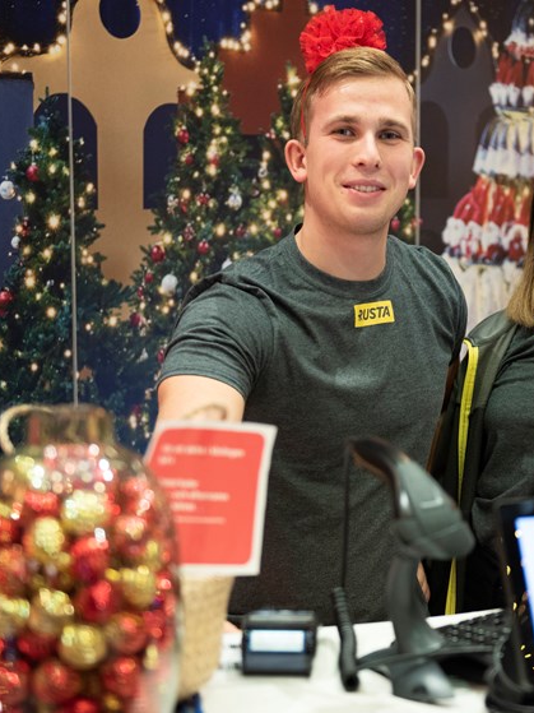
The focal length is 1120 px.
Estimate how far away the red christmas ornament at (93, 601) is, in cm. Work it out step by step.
Edge pixels: (76, 612), (118, 592)
Physical span ≈ 4.3 cm
Apparent span = sqrt((118 - 76)^2 + (612 - 592)^2) = 47 px
Depth = focal length * physical span / apparent span = 1120 * 4.3 / 47 = 102.5 cm
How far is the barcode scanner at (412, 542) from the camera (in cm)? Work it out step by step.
Edge pixels: (377, 438), (352, 690)
Physical span ≈ 31.0 cm
Apparent span = sqrt((377 - 352)^2 + (690 - 438)^2) = 253 px
Depth = focal length * physical span / apparent span = 1120 * 31.0 / 253 = 137.2 cm
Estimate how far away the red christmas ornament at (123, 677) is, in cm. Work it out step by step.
Edge pixels: (121, 656), (122, 698)
Physical span ≈ 4.1 cm
Apparent span = sqrt((122 - 121)^2 + (698 - 656)^2) = 42 px
Depth = focal length * physical span / apparent span = 1120 * 4.1 / 42 = 109.3 cm
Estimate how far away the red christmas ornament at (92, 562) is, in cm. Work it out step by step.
Edge pixels: (90, 536), (90, 582)
Physical span ≈ 4.4 cm
Apparent span = 582 - 536 = 46 px
Depth = focal length * physical span / apparent span = 1120 * 4.4 / 46 = 107.1 cm
